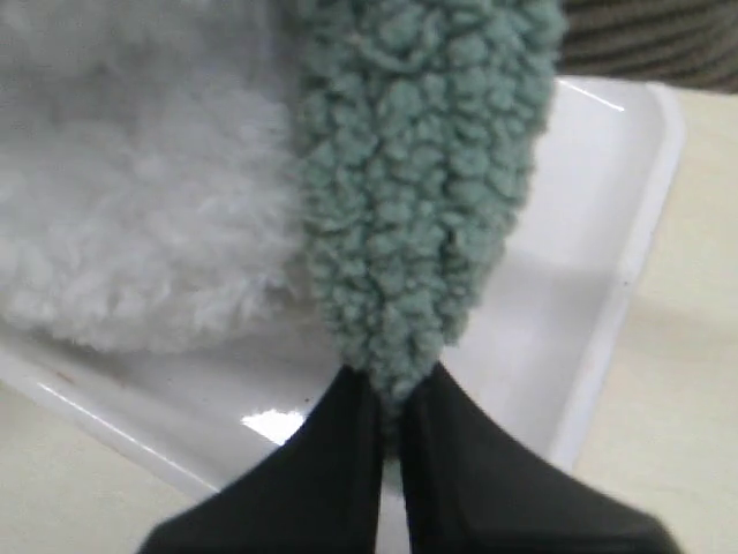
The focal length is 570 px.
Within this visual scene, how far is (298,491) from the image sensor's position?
65 mm

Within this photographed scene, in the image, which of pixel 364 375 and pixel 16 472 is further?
pixel 16 472

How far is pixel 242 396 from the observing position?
0.16 metres

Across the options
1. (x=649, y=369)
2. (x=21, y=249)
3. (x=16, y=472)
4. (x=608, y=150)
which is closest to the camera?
(x=21, y=249)

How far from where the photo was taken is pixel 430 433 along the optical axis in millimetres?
80

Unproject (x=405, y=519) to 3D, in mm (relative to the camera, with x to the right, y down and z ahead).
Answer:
(10, 69, 149)

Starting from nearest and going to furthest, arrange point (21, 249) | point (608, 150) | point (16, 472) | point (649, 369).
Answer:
point (21, 249) → point (16, 472) → point (649, 369) → point (608, 150)

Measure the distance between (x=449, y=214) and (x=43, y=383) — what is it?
0.13m

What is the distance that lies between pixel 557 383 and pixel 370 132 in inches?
4.45

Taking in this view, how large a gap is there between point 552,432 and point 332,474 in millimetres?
105

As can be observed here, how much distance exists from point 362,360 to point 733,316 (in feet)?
0.47

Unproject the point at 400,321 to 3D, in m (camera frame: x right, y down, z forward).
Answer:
(0.005, 0.011, 0.095)

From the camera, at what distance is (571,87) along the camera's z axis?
214 millimetres

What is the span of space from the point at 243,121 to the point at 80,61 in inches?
0.85

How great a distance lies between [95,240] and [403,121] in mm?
51

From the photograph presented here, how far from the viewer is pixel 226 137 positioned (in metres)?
0.08

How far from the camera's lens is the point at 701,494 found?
6.23 inches

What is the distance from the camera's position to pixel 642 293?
183mm

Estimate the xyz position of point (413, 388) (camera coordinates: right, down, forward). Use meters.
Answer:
(0.008, 0.022, 0.096)

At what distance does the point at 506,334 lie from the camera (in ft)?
0.57

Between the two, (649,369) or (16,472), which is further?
(649,369)

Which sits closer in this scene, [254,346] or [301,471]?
[301,471]

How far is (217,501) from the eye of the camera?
0.06 meters
